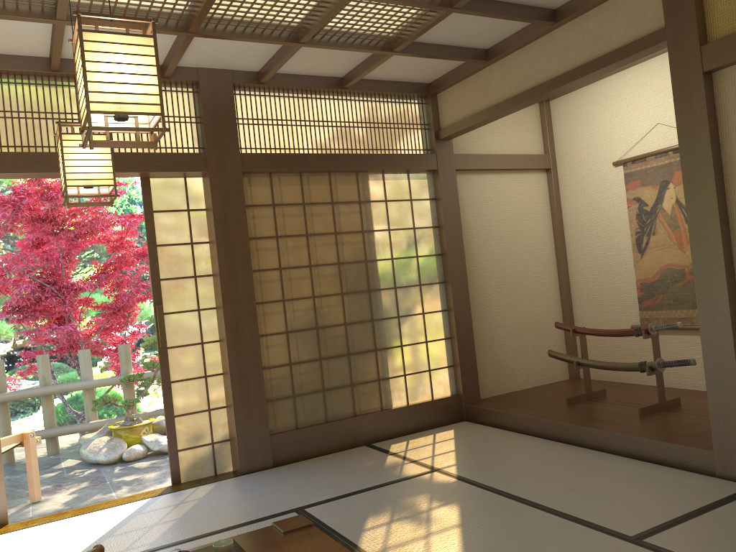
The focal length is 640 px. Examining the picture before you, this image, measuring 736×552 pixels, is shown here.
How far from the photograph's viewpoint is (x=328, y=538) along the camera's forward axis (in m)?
2.40

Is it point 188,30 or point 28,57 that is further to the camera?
point 28,57

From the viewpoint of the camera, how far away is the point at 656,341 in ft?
15.3

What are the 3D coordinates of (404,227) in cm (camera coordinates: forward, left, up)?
(554, -32, 42)

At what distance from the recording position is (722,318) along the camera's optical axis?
346cm

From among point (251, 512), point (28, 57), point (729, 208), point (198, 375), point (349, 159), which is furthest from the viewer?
point (349, 159)

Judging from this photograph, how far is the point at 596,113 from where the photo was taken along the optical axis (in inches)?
230

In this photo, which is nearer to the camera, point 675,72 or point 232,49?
point 675,72

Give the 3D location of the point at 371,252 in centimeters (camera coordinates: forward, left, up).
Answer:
(537, -3, 20)

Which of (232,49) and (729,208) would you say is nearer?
(729,208)

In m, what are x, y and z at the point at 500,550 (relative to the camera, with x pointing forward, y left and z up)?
(2.92, -0.61, -1.26)

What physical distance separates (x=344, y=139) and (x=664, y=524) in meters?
3.63

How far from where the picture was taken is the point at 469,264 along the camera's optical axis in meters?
5.83

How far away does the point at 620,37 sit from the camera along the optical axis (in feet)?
13.0

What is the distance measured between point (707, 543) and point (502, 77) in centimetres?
348

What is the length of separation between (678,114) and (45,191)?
5.75 metres

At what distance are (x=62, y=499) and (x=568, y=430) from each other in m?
3.84

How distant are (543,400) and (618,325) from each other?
3.53 feet

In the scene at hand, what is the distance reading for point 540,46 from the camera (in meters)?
4.55

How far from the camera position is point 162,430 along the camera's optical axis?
6529 millimetres

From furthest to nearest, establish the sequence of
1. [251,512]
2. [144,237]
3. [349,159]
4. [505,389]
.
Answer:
[144,237] > [505,389] > [349,159] > [251,512]

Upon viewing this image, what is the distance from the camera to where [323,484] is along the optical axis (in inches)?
165

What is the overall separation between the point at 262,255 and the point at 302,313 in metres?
0.55
